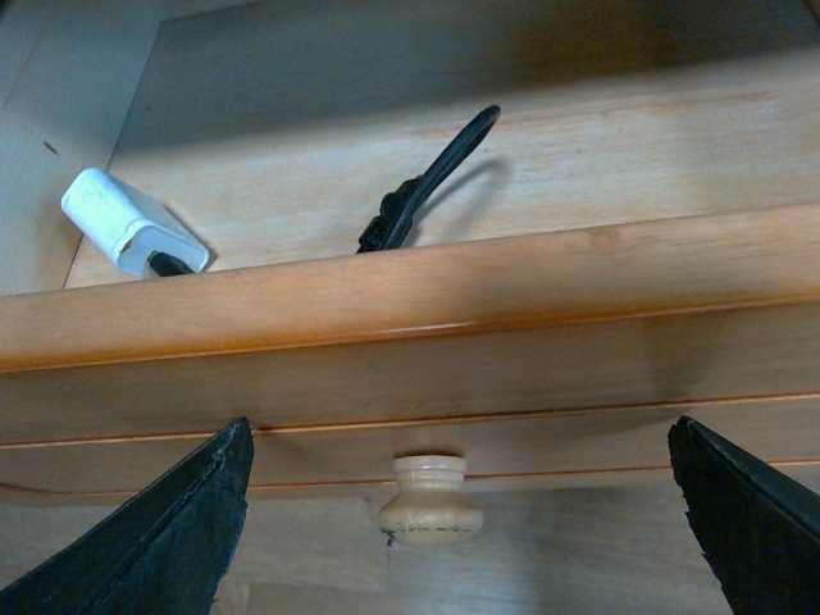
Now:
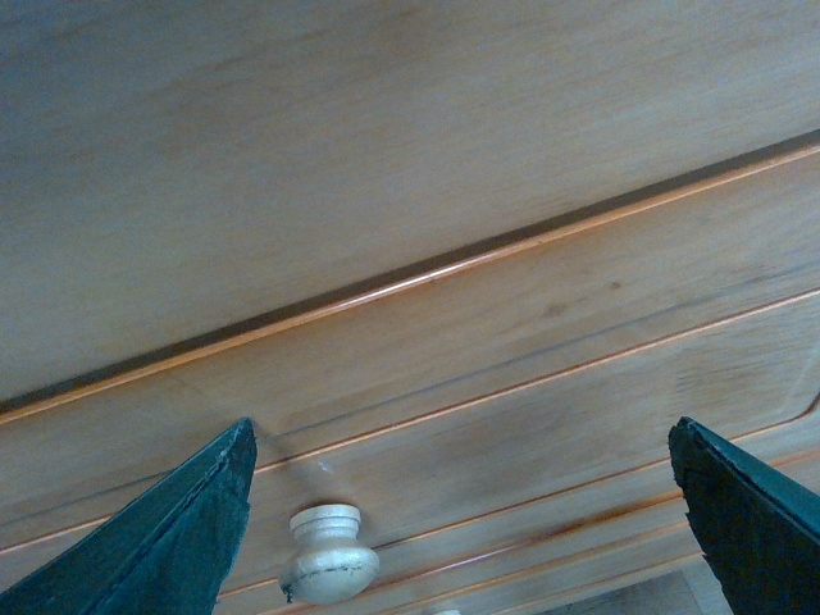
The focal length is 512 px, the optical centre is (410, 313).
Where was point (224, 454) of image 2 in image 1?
on the gripper
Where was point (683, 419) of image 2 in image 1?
on the gripper
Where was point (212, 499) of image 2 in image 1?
on the gripper
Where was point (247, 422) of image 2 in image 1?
on the gripper
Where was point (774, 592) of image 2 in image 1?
on the gripper
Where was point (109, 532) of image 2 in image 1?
on the gripper
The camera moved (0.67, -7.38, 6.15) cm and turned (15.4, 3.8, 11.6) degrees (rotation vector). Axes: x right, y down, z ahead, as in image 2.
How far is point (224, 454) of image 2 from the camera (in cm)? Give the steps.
Match in image 1: it moves with the camera, so can't triangulate
Depth by eye ≈ 8.5 cm
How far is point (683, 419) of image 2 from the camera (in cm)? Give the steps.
Match in image 1: it moves with the camera, so can't triangulate
Depth by eye ≈ 9.4 cm
